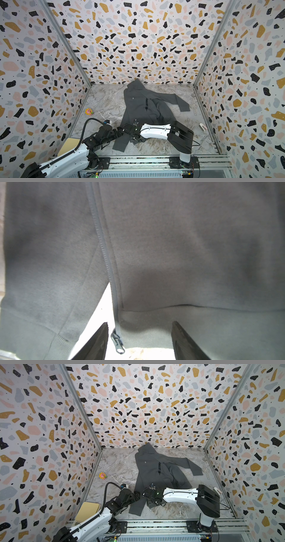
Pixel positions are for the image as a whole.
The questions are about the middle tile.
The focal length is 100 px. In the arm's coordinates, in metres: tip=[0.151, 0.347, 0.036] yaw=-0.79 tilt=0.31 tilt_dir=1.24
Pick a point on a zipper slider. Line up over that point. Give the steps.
Zipper slider: at (118, 344)
Where the gripper would land: (140, 317)
Offset right in the picture ≈ -0.028 m
Offset up in the picture ≈ -0.041 m
Picture right, in the arm's axes = (cos(yaw), sin(yaw)) = (cos(-0.79), sin(-0.79)) = (0.704, -0.710)
Picture up, in the arm's axes = (-sin(yaw), cos(yaw)) = (0.710, 0.704)
Move = offset right · picture right + offset up · picture up = -0.028 · (0.704, -0.710) + (-0.041) · (0.710, 0.704) = (-0.049, -0.009) m
Target = tip + move = (0.151, 0.347) + (-0.049, -0.009) = (0.102, 0.338) m
Distance to move = √((-0.049)² + (-0.009)²) = 0.050 m
Already lined up (within 0.02 m)? 0.050 ≥ 0.02, so no
